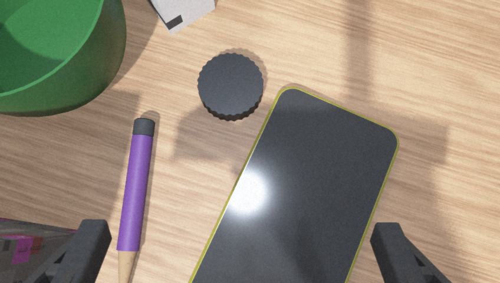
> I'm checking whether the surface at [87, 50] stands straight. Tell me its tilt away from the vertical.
0 deg
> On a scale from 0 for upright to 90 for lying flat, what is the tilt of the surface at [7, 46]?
90 deg
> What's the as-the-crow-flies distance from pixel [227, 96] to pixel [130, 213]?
0.083 meters
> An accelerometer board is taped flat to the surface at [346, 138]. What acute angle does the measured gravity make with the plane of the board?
90 deg
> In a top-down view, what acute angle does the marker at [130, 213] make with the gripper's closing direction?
87 deg
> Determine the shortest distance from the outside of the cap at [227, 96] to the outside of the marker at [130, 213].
0.030 meters
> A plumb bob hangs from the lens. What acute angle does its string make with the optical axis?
12 deg
